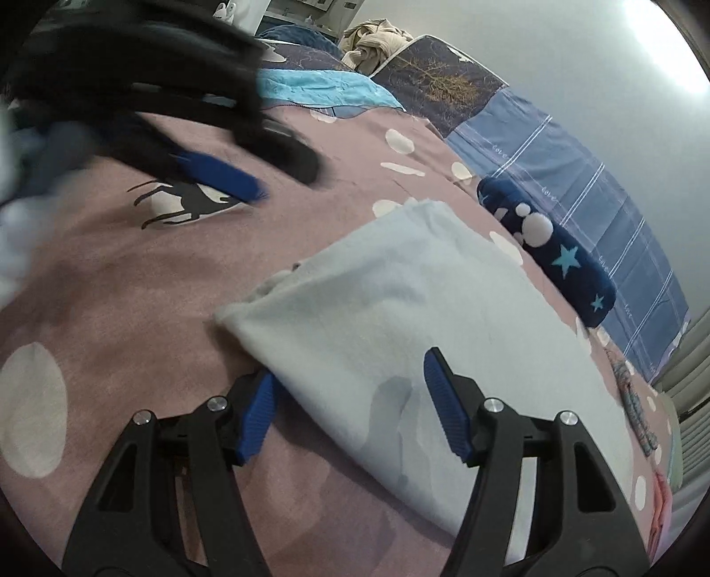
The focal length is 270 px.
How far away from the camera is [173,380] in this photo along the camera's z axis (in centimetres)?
8.8

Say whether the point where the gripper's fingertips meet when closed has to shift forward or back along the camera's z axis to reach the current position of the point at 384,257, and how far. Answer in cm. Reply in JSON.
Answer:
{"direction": "forward", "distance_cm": 3.8}

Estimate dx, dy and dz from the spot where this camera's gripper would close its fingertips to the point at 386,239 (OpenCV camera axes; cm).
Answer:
(1.9, -6.4, 4.9)

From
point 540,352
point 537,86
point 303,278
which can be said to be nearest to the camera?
point 303,278

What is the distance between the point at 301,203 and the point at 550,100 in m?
1.307

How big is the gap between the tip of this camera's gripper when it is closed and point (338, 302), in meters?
0.028

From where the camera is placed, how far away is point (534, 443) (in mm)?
56

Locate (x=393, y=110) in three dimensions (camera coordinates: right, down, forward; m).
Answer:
(0.093, -0.416, 0.569)

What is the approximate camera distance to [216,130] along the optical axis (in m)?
0.235

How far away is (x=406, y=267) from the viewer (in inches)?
6.88

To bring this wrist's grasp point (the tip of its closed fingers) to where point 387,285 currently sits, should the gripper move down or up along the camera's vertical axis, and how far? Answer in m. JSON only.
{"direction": "up", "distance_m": 0.034}

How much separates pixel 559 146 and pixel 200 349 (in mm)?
1259

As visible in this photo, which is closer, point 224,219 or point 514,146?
point 224,219

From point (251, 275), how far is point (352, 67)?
4.011 ft

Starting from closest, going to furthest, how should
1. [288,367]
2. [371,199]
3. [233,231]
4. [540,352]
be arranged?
[288,367] < [233,231] < [540,352] < [371,199]

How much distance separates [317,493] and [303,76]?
25.62 inches

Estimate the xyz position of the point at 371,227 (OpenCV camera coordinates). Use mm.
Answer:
(10, -35, 180)

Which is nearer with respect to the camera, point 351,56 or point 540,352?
point 540,352

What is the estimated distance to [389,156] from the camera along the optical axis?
17.47 inches

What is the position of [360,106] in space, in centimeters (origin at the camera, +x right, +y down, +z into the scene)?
(1.1, -37.9, 50.7)

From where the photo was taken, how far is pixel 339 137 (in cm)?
39.0

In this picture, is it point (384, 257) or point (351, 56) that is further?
point (351, 56)

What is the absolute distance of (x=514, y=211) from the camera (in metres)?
0.432

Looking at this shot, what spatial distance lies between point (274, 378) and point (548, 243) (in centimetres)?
47.5

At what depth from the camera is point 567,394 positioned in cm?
17.4

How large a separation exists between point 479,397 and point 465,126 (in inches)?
43.66

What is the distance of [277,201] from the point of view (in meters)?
0.201
